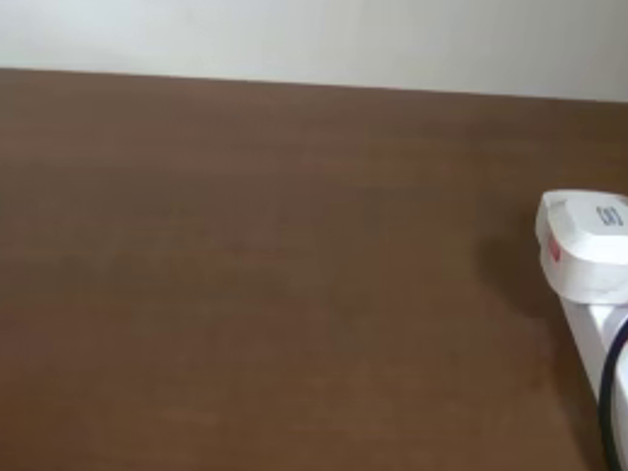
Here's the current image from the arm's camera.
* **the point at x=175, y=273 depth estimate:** 40.9 centimetres
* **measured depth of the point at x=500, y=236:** 45.7 centimetres
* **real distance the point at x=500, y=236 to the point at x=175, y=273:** 18.6 centimetres
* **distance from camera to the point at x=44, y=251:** 41.7 centimetres
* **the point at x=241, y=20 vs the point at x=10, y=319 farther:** The point at x=241, y=20
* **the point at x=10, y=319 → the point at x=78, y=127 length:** 20.3 centimetres
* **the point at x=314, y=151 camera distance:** 53.0 centimetres
